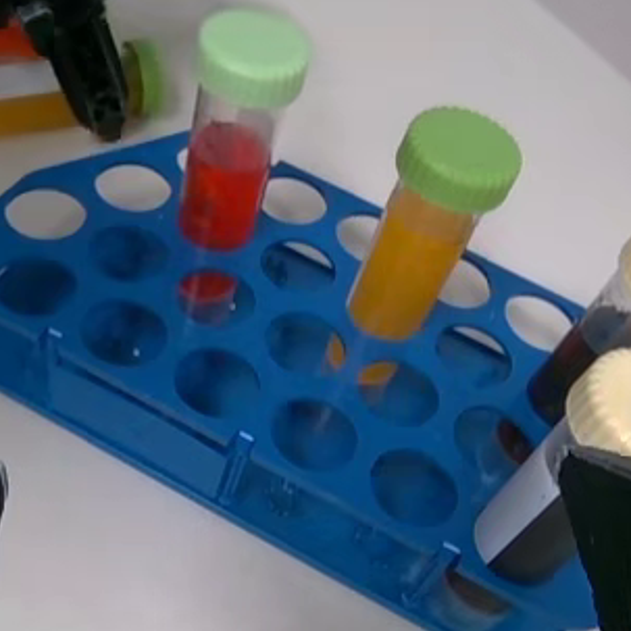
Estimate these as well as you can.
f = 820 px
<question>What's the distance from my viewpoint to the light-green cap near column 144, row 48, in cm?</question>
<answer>In this image, the depth of the light-green cap near column 144, row 48 is roughly 39.1 cm.</answer>
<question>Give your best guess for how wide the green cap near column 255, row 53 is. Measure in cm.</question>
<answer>The breadth of the green cap near column 255, row 53 is about 3.2 cm.</answer>
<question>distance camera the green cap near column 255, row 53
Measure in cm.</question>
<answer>From the lens, the green cap near column 255, row 53 is about 23.9 cm away.</answer>
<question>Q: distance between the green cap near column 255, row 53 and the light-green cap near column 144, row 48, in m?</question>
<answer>As the crow flies, the green cap near column 255, row 53 to the light-green cap near column 144, row 48 is 0.174 m.</answer>
